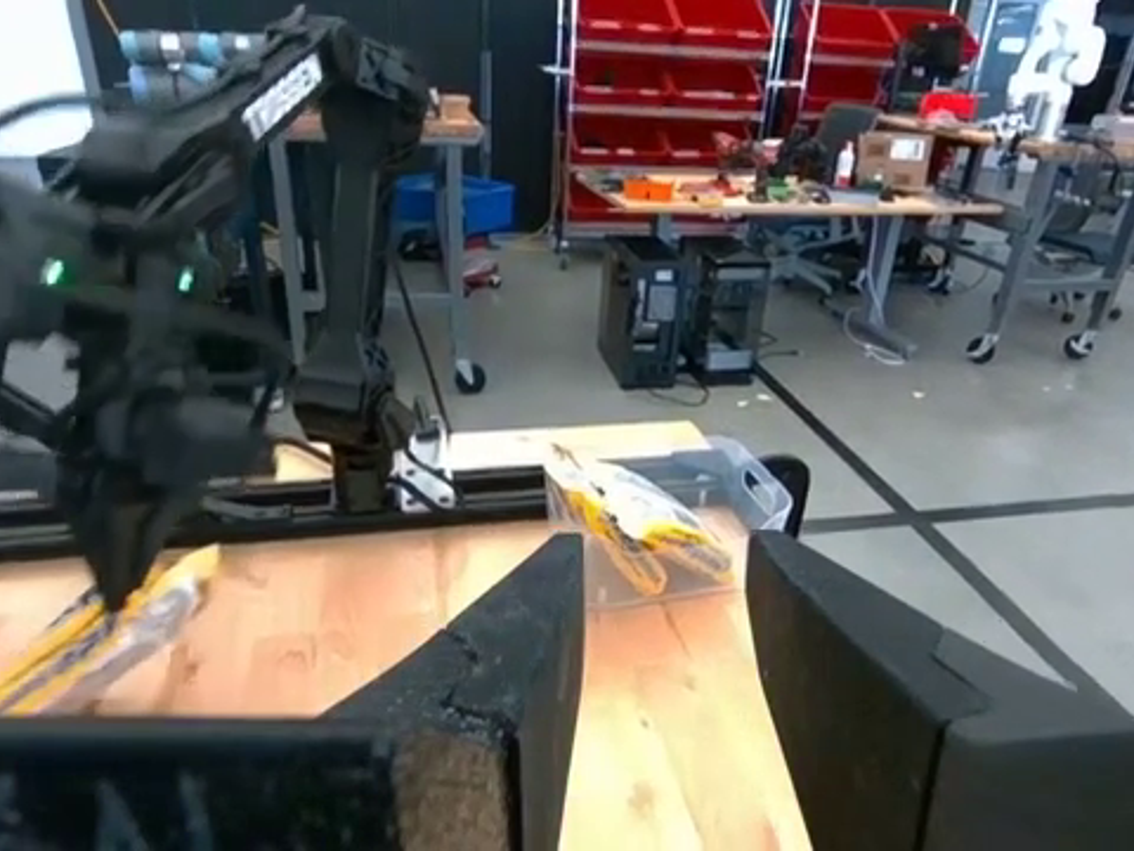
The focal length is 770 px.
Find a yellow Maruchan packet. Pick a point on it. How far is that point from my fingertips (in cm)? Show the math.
Where the fingertips would meet: pixel (662, 560), depth ≈ 10.9 cm
Yellow Maruchan packet: pixel (657, 540), depth ≈ 60.8 cm
Ahead = object depth - fingertip depth = 60.8 - 10.9 = 49.9 cm
Right of the fingertips ≈ 4.4 cm
Down from the fingertips ≈ 6.9 cm
Distance = sqrt(ahead^2 + right^2 + down^2) = sqrt(49.9^2 + 4.4^2 + 6.9^2) = 50.6 cm
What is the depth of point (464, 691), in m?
0.061
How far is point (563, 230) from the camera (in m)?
4.530
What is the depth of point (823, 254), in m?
4.383
